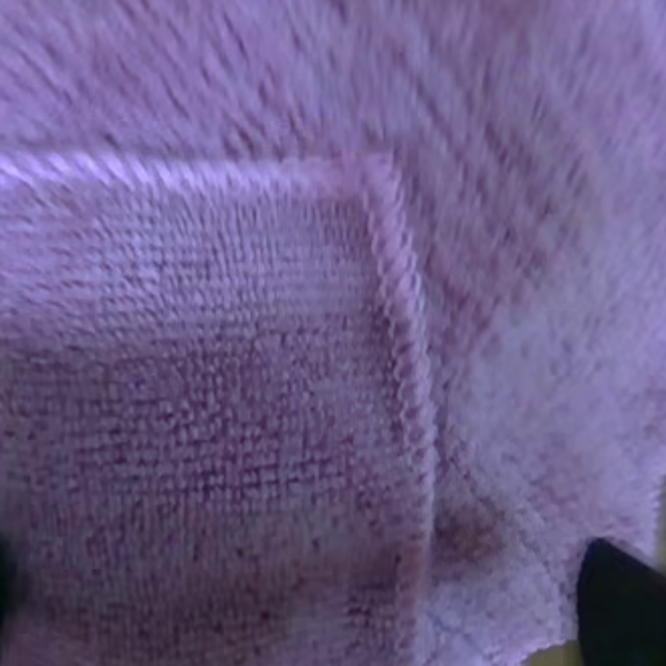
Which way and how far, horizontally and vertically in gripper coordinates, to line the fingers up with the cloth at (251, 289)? 0.5 centimeters left; 3.5 centimeters up
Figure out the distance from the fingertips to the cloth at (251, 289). ~4.7 centimeters
